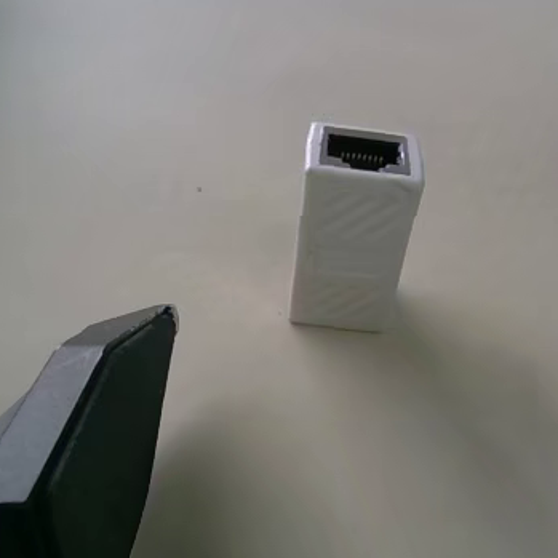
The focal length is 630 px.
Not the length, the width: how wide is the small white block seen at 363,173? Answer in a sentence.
I'd put it at 0.8 inches.
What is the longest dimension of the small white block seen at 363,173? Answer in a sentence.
It comes to about 1.5 inches.
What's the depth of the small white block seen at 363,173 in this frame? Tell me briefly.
4.1 inches or so.
